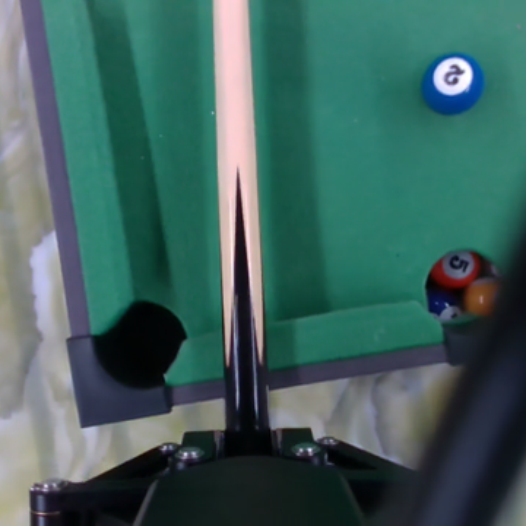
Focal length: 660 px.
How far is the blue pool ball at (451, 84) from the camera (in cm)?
25.5
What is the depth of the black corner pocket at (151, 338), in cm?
29.9
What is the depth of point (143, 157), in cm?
29.4
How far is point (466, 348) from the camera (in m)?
0.277
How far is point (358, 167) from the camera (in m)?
0.294
